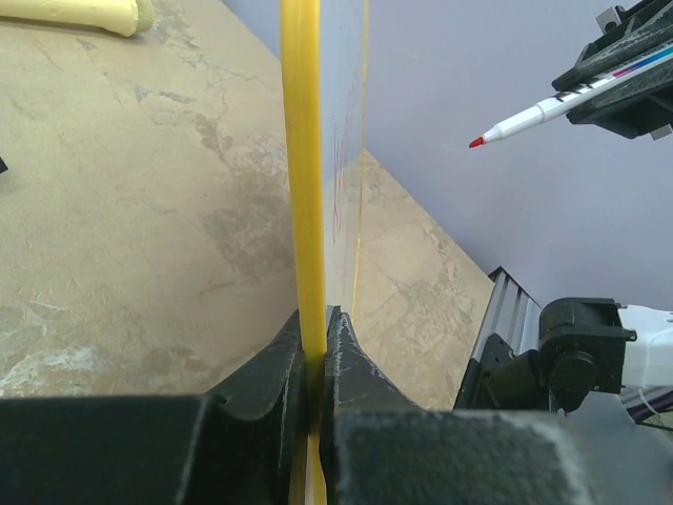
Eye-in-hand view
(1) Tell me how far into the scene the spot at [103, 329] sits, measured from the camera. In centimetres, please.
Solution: It's 25.4 centimetres away.
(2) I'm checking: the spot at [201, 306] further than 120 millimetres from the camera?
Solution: yes
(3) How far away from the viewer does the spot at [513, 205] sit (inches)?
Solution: That's 25.5 inches.
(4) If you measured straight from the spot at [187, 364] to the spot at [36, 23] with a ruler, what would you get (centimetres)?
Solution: ~36.7 centimetres
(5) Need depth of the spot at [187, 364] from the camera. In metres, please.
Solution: Close to 0.273 metres.
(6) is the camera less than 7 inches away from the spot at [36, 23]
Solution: no
